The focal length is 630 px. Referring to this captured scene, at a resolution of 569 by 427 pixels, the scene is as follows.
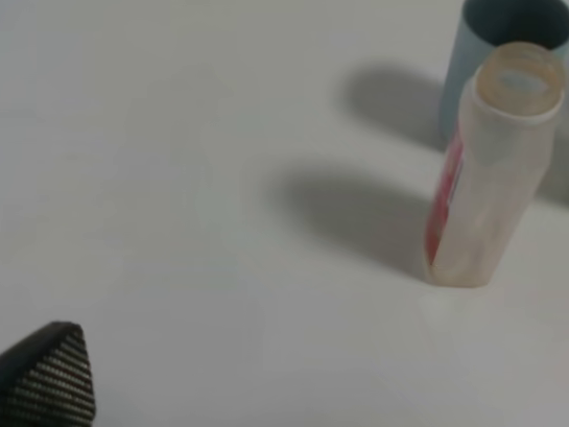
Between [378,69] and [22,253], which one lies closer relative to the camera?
[22,253]

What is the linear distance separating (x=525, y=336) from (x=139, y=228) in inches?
9.68

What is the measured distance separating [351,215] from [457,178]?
0.336 feet

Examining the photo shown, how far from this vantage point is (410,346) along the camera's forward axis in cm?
36.1

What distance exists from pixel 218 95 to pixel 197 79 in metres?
0.024

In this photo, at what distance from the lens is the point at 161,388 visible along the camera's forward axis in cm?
34.5

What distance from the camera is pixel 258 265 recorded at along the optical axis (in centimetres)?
39.4

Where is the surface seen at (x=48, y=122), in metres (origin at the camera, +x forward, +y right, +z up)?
(0.466, -0.169, 0.065)

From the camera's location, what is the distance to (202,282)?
15.24 inches

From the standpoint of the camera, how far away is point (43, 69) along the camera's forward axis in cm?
49.9

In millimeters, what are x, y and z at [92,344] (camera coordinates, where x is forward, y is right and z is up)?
(362, -108, -73)

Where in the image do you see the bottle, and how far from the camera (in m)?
(492, 173), 0.314 m

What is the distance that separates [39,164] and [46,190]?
24 millimetres

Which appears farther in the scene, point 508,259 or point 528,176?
point 508,259

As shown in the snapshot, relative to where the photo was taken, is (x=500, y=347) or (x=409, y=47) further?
(x=409, y=47)

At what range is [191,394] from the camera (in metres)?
0.343

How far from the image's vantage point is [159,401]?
1.117 feet

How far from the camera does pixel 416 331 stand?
1.202ft
